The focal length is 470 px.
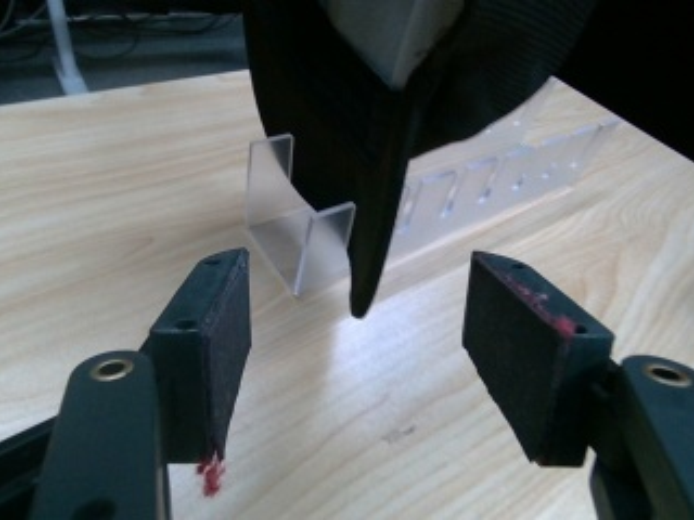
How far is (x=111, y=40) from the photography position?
165.0cm

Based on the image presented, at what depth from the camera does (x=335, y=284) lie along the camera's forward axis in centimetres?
29.4

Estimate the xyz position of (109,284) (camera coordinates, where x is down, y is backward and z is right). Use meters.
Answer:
(0.014, -0.256, -0.134)

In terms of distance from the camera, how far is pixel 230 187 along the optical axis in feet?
1.089

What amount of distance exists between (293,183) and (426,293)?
110 millimetres

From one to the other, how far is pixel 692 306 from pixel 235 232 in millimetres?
331

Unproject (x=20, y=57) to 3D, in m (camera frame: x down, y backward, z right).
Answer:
(-0.674, -1.479, -1.082)

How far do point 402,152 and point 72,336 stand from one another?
0.191 meters

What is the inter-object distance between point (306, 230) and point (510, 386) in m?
0.166

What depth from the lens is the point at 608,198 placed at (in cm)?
43.1

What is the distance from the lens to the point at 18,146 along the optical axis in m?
0.310

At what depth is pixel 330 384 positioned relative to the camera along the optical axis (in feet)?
0.813

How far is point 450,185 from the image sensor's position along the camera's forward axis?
0.295m

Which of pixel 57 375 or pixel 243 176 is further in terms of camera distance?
pixel 243 176

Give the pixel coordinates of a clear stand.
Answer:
[304, 230]

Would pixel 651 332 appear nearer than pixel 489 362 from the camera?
No

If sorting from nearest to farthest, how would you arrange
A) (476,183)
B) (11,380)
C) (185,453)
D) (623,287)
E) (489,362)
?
1. (185,453)
2. (489,362)
3. (11,380)
4. (476,183)
5. (623,287)

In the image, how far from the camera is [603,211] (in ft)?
1.363
